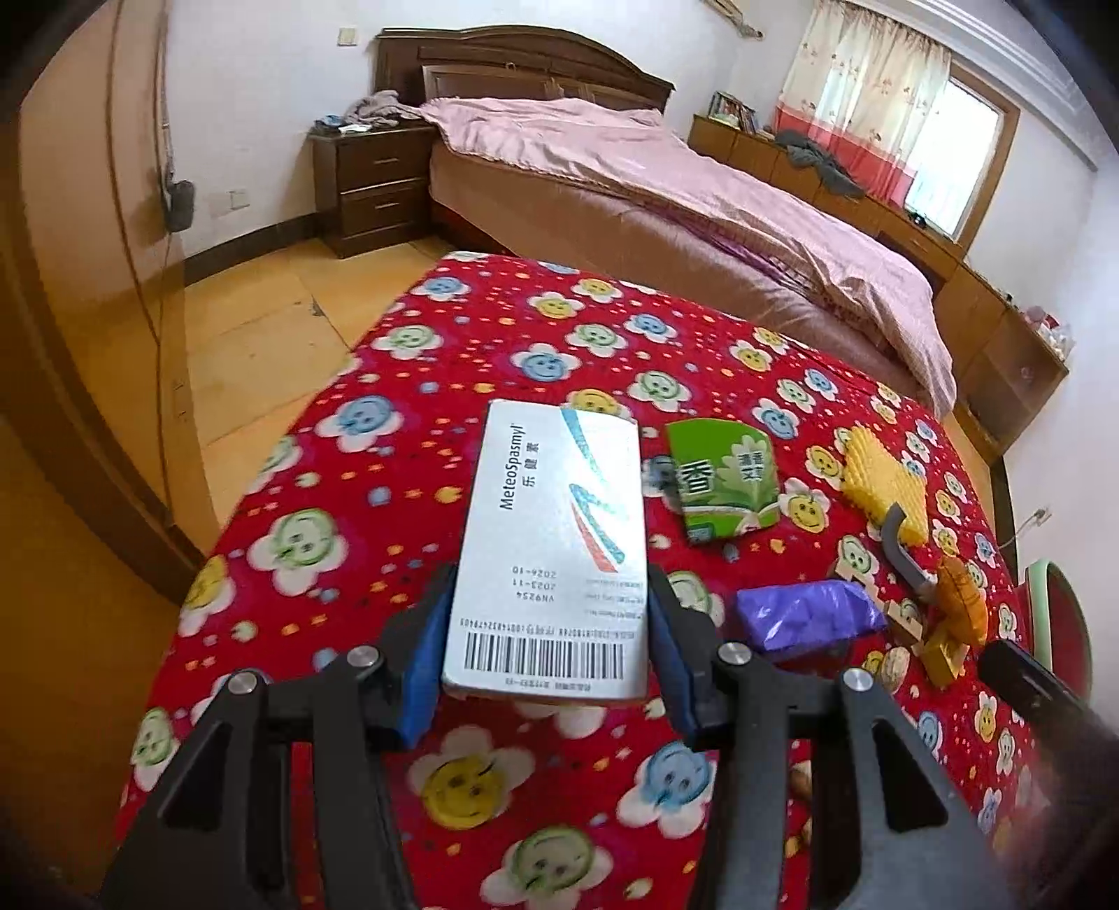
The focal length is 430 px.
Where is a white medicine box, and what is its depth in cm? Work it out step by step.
Position in the image: (553, 533)
Edge pixels: (461, 544), (648, 565)
Size in the image = √((648 − 461)² + (565 − 544)²) = 188 px
Physical size ≈ 4.8 cm
Depth = focal length × physical size ÷ size in the image = 430 × 4.8 ÷ 188 = 11.0 cm
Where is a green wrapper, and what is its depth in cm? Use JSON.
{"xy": [721, 484], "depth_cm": 19.2}
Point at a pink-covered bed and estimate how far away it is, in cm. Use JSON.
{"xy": [700, 211], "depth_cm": 87.3}
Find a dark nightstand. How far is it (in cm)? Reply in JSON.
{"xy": [371, 190], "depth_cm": 127.8}
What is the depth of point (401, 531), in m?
0.169
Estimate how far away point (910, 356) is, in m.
0.629
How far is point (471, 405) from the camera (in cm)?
22.2
